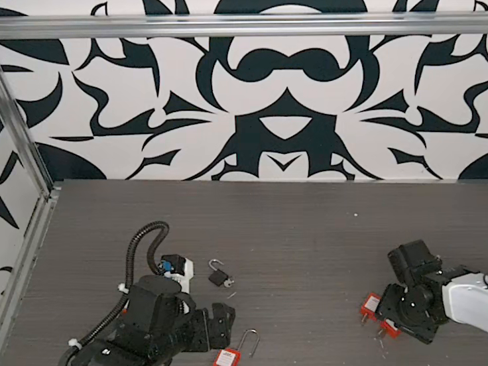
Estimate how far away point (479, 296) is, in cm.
63.3
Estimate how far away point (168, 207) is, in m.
1.239
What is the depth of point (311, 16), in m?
0.960
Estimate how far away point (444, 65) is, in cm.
105.1
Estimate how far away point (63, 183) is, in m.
1.264
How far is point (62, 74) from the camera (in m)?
1.059
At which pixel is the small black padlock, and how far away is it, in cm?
(218, 276), 106.6 cm
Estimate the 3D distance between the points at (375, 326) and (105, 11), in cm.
79.6
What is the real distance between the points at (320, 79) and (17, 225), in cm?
77.3
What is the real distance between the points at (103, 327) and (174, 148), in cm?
66.9
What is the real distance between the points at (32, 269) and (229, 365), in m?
0.504
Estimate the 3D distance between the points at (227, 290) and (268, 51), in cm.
50.3
